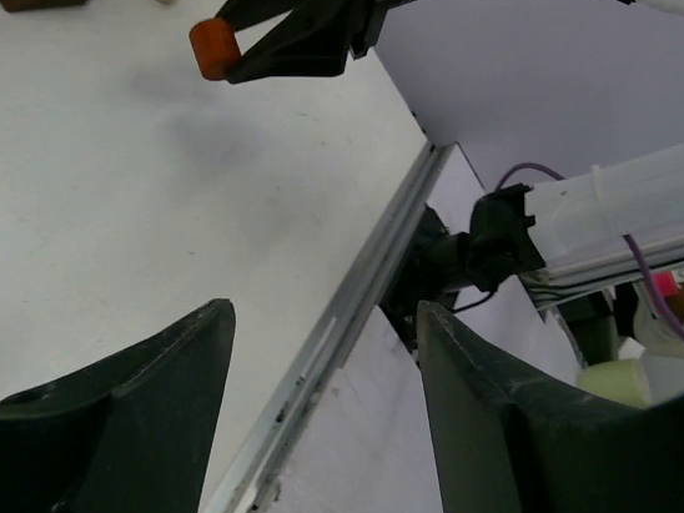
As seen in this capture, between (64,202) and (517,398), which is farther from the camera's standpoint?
(64,202)

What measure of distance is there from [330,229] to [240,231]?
0.114 m

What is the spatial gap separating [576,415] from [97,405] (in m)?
0.065

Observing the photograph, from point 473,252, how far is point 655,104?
382 millimetres

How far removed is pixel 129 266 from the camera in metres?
0.310

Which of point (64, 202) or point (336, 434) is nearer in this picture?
point (64, 202)

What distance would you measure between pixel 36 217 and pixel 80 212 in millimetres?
25

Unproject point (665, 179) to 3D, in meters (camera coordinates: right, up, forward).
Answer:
(0.271, 0.065, 0.406)

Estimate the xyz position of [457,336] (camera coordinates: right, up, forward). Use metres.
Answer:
(0.026, -0.018, 0.109)

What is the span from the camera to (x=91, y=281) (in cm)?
28.9

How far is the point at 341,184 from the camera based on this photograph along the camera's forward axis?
51.6 centimetres

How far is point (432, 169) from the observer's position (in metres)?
0.715

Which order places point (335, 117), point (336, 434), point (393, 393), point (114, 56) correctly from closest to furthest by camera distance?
point (114, 56) → point (336, 434) → point (393, 393) → point (335, 117)

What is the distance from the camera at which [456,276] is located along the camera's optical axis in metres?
0.541

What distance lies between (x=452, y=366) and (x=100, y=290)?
25.6cm

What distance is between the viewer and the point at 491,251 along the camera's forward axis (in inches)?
19.34

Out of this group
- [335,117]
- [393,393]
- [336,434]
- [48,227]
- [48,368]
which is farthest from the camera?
[335,117]

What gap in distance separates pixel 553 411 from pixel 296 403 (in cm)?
34.9

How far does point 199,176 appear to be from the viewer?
0.374 metres

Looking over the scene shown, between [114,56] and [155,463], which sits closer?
[155,463]

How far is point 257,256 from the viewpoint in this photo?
397 mm

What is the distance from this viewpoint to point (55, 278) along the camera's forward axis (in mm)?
274

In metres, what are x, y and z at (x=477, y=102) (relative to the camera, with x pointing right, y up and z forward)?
(0.202, 0.229, 0.729)
